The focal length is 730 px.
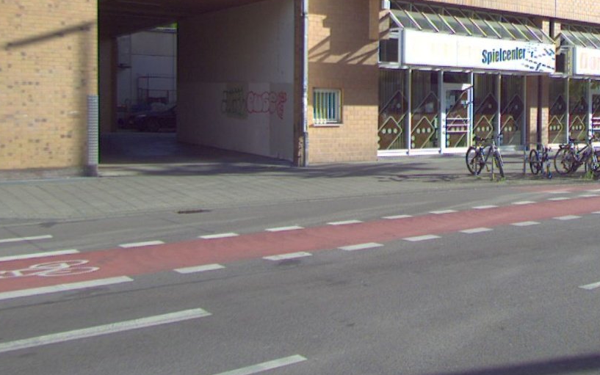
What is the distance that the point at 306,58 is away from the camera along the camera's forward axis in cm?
1918

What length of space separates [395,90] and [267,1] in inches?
183

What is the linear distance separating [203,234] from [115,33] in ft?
82.2

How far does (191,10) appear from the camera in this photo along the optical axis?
24.3 metres

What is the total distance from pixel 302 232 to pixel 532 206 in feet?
14.4

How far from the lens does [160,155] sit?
20.3 meters

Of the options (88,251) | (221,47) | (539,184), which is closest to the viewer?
(88,251)

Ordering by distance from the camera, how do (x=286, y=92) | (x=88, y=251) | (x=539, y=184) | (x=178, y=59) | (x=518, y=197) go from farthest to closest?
(x=178, y=59), (x=286, y=92), (x=539, y=184), (x=518, y=197), (x=88, y=251)

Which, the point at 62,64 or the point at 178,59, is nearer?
the point at 62,64

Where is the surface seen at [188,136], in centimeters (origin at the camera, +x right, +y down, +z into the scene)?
(-369, -170, 2578)

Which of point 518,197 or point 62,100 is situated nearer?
point 518,197

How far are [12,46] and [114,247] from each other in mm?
8473

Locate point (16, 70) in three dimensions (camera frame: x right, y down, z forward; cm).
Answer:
(-568, -235, 1602)

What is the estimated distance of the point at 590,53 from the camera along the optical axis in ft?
80.4

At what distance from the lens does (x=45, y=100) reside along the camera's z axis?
644 inches

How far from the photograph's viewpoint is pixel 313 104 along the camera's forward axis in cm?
2040

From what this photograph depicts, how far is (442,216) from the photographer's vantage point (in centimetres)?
1104

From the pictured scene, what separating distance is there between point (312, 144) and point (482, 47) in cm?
622

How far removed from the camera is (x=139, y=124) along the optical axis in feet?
118

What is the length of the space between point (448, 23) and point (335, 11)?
11.8 feet

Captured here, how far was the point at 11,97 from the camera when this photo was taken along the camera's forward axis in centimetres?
1603

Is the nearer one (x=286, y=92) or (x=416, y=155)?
(x=286, y=92)

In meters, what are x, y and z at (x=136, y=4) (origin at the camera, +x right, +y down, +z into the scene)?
(-4.87, -5.39, 22.97)
